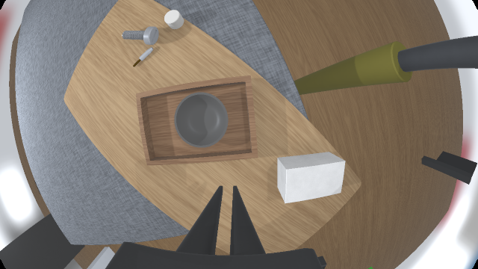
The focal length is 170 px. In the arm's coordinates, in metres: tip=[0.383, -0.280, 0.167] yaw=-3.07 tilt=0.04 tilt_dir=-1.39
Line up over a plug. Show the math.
Plug: pixel (144, 55)
Going straight down, the gripper lands at: (232, 155)
Gap right in the image ≈ -0.137 m
Gap up in the image ≈ 0.159 m
Image right, in the arm's axes = (cos(yaw), sin(yaw)) = (cos(-3.07), sin(-3.07)) = (-0.997, -0.072)
Image up, in the arm's axes = (-sin(yaw), cos(yaw)) = (0.072, -0.997)
Move = gap right · image right + gap up · image up = -0.137 · (-0.997, -0.072) + 0.159 · (0.072, -0.997) = (0.148, -0.149) m
New position = tip + move = (0.383, -0.280) + (0.148, -0.149) = (0.531, -0.429) m
Distance to move = √(0.148² + (-0.149)²) = 0.210 m
Lined up already (within 0.02 m)? 0.210 ≥ 0.02, so no
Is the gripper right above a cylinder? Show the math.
Cylinder: pixel (174, 19)
Going straight down, the gripper lands at: (232, 155)
Gap right in the image ≈ -0.080 m
Gap up in the image ≈ 0.204 m
Image right, in the arm's axes = (cos(yaw), sin(yaw)) = (cos(-3.07), sin(-3.07)) = (-0.997, -0.072)
Image up, in the arm's axes = (-sin(yaw), cos(yaw)) = (0.072, -0.997)
Move = gap right · image right + gap up · image up = -0.080 · (-0.997, -0.072) + 0.204 · (0.072, -0.997) = (0.094, -0.198) m
New position = tip + move = (0.383, -0.280) + (0.094, -0.198) = (0.477, -0.478) m
Distance to move = √(0.094² + (-0.198)²) = 0.219 m
Lined up (within 0.02 m)? 0.219 ≥ 0.02, so no
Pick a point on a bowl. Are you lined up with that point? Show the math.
Bowl: pixel (201, 119)
Going straight down, the gripper lands at: (232, 155)
Gap right in the image ≈ -0.044 m
Gap up in the image ≈ 0.048 m
Image right, in the arm's axes = (cos(yaw), sin(yaw)) = (cos(-3.07), sin(-3.07)) = (-0.997, -0.072)
Image up, in the arm's axes = (-sin(yaw), cos(yaw)) = (0.072, -0.997)
Move = gap right · image right + gap up · image up = -0.044 · (-0.997, -0.072) + 0.048 · (0.072, -0.997) = (0.047, -0.045) m
New position = tip + move = (0.383, -0.280) + (0.047, -0.045) = (0.430, -0.325) m
Distance to move = √(0.047² + (-0.045)²) = 0.065 m
Lined up (within 0.02 m)? 0.065 ≥ 0.02, so no
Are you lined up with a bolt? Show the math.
Bolt: pixel (147, 36)
Going straight down, the gripper lands at: (232, 155)
Gap right in the image ≈ -0.121 m
Gap up in the image ≈ 0.182 m
Image right, in the arm's axes = (cos(yaw), sin(yaw)) = (cos(-3.07), sin(-3.07)) = (-0.997, -0.072)
Image up, in the arm's axes = (-sin(yaw), cos(yaw)) = (0.072, -0.997)
Move = gap right · image right + gap up · image up = -0.121 · (-0.997, -0.072) + 0.182 · (0.072, -0.997) = (0.134, -0.173) m
New position = tip + move = (0.383, -0.280) + (0.134, -0.173) = (0.517, -0.453) m
Distance to move = √(0.134² + (-0.173)²) = 0.219 m
Lined up (within 0.02 m)? 0.219 ≥ 0.02, so no
